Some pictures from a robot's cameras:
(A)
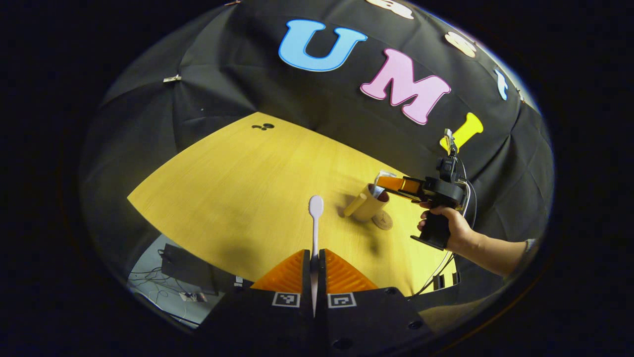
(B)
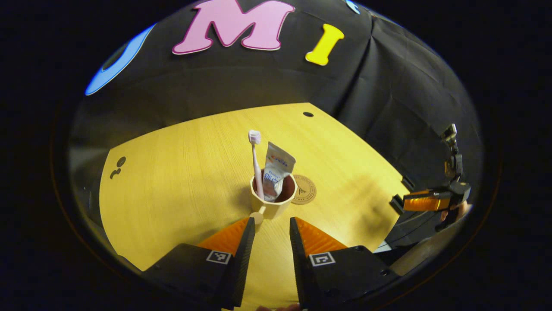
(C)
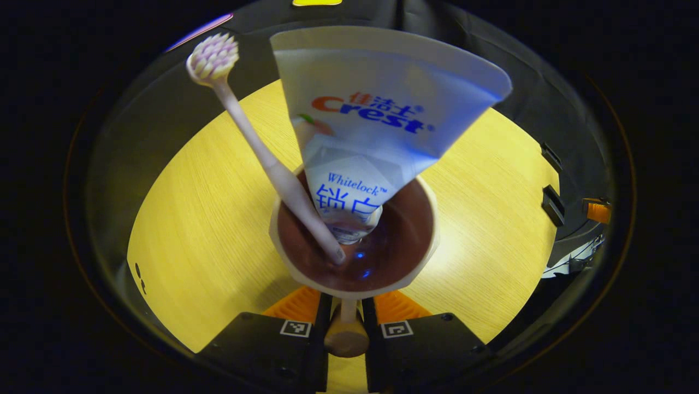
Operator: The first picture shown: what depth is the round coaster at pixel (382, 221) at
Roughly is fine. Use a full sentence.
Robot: The round coaster at pixel (382, 221) sits 45 cm from the camera.
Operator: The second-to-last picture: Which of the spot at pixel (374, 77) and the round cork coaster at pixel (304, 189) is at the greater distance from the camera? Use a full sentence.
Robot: Of the spot at pixel (374, 77) and the round cork coaster at pixel (304, 189), the one sitting further away is the spot at pixel (374, 77).
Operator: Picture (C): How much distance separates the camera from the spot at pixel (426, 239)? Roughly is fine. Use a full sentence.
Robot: The spot at pixel (426, 239) is at a depth of 8 cm.
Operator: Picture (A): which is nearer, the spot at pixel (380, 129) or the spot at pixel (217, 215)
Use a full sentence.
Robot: Between the spot at pixel (380, 129) and the spot at pixel (217, 215), the one closer to the camera is the spot at pixel (217, 215).
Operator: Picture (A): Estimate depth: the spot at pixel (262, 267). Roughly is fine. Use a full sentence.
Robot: In camera coordinates, the spot at pixel (262, 267) has a depth of 24 cm.
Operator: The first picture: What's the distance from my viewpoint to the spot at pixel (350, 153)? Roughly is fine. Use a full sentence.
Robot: Along the camera's viewing axis, the spot at pixel (350, 153) is 75 cm out.
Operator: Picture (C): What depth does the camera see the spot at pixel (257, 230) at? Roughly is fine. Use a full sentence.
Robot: Measured from the camera, the spot at pixel (257, 230) is 17 cm away.
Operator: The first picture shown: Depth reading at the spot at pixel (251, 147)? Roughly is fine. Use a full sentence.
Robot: The range from the camera to the spot at pixel (251, 147) is 49 cm.
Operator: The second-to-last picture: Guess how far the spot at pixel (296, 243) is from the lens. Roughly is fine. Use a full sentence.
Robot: As far as I can tell, the spot at pixel (296, 243) is 9 cm from the camera.
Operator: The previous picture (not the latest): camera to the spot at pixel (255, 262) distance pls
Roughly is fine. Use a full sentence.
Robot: As far as I can tell, the spot at pixel (255, 262) is 18 cm from the camera.
